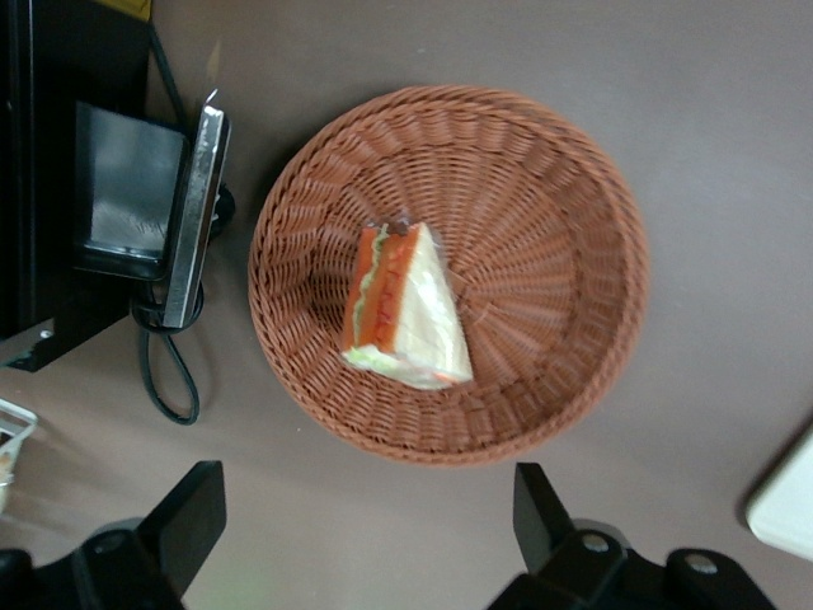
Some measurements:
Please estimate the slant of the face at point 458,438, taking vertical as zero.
30 degrees
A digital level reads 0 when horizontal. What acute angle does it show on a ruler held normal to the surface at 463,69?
90 degrees
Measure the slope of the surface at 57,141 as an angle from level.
86 degrees
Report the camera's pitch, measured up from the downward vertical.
20 degrees
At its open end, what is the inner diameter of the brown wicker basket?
0.27 m
